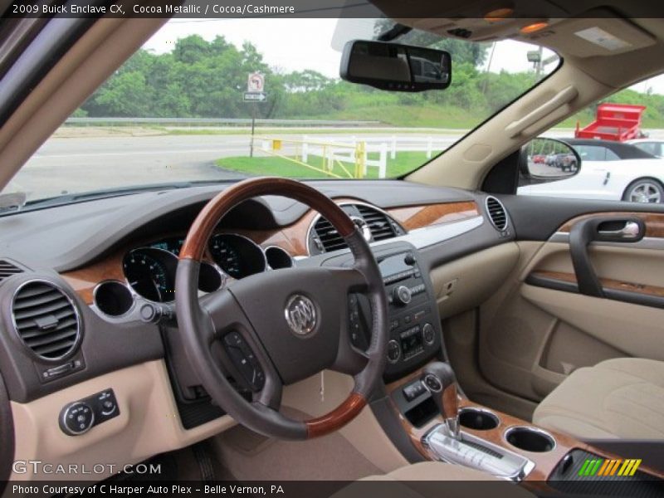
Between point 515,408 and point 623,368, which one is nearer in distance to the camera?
point 623,368

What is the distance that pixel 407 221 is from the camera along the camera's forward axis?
2.83 metres

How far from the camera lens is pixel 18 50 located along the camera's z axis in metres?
0.90

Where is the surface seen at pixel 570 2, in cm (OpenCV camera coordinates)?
(77, -79, 202)

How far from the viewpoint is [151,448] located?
174cm

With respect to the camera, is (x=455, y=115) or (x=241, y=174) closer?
(x=241, y=174)

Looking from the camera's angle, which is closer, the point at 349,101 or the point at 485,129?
the point at 349,101

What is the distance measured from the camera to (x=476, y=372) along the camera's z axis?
131 inches

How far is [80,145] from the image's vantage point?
1.81m

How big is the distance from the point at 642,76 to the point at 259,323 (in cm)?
216

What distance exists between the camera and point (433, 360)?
2.46 metres

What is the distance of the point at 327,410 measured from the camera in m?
2.22

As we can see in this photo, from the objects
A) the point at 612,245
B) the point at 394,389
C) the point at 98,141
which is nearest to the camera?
the point at 98,141

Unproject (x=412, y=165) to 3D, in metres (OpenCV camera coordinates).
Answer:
(0.45, -0.47, 3.49)

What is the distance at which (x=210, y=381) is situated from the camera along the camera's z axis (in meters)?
1.33

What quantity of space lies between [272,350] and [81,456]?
22.9 inches

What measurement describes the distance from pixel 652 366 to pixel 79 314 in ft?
6.96

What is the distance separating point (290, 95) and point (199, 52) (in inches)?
23.0

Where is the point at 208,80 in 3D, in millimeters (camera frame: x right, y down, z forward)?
(-384, -526, 1948)

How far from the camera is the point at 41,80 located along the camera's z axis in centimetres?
93

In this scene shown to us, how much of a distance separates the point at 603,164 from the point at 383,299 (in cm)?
369

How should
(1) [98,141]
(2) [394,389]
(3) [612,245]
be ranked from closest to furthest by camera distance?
(1) [98,141]
(2) [394,389]
(3) [612,245]

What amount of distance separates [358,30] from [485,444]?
1.46 meters
